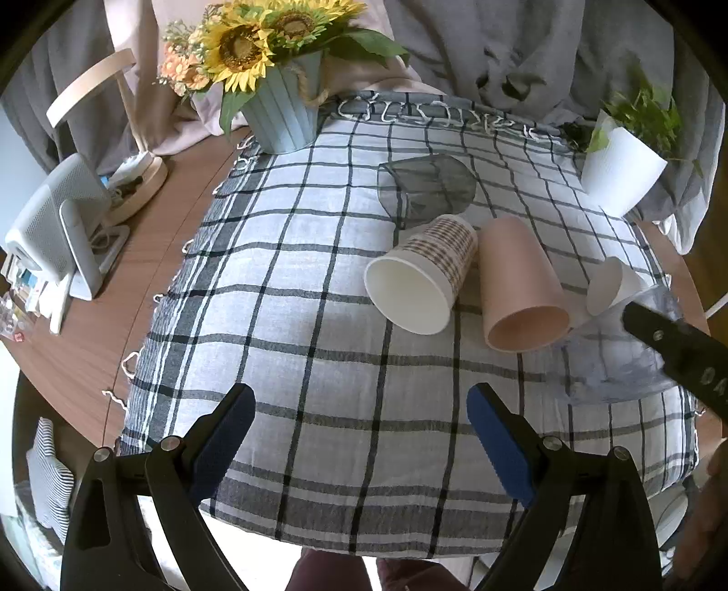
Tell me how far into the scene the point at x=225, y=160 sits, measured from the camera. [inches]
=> approx. 15.7 in
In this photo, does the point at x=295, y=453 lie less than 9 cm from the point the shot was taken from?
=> no
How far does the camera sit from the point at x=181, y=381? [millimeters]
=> approx. 214 mm
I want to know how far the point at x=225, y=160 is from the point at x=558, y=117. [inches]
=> approx. 25.1 in
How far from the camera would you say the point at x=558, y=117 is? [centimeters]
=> approx. 34.7 cm
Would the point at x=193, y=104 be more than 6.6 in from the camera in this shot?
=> yes
